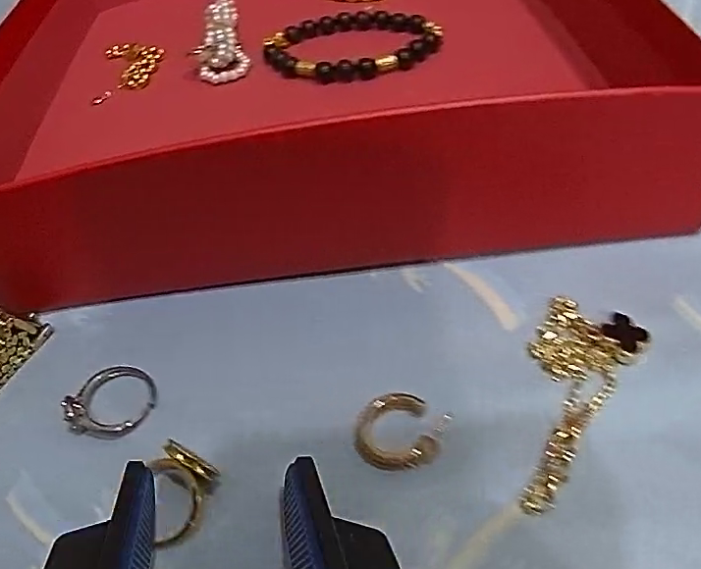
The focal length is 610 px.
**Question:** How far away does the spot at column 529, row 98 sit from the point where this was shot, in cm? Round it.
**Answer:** 12 cm

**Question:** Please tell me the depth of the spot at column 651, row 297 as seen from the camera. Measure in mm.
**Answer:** 149 mm

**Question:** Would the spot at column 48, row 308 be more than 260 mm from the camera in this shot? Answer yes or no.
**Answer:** No

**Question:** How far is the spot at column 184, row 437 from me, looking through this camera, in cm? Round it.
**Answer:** 14 cm

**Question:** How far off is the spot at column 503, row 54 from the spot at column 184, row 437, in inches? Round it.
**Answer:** 7 in

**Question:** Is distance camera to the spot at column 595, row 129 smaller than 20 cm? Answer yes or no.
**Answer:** Yes

